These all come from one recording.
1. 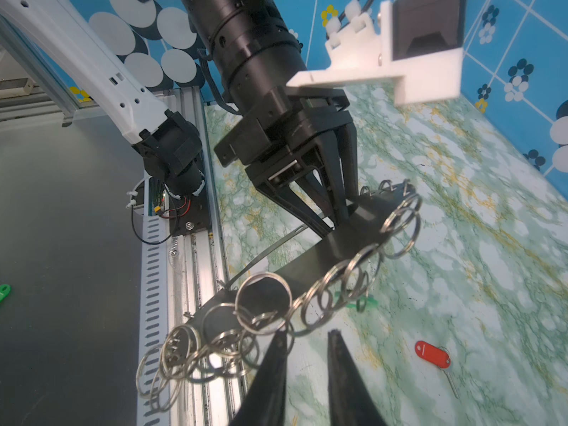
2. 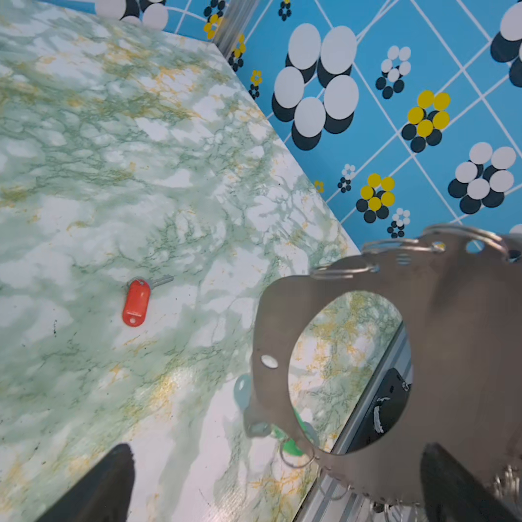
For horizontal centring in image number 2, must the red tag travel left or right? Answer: right
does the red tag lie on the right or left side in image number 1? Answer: right
